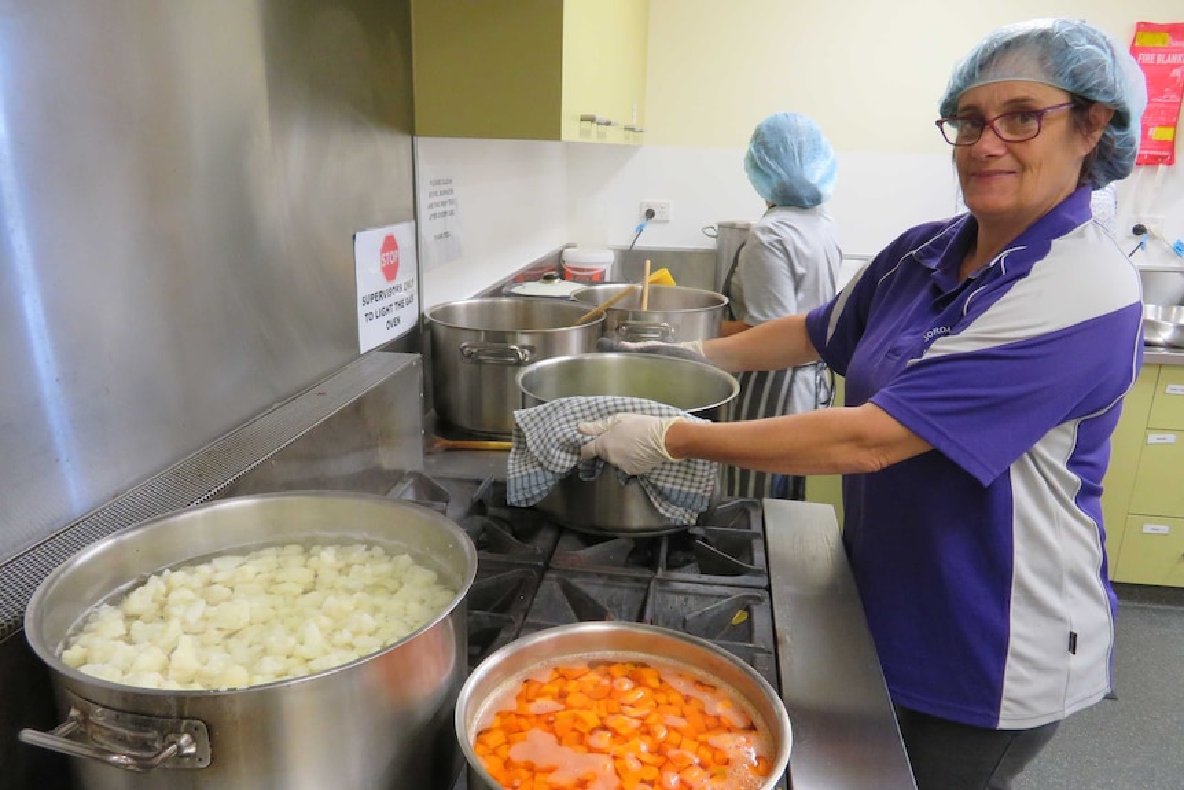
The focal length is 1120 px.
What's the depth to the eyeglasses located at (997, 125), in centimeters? About 123.0cm.
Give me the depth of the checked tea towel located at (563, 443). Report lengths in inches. About 53.1in.
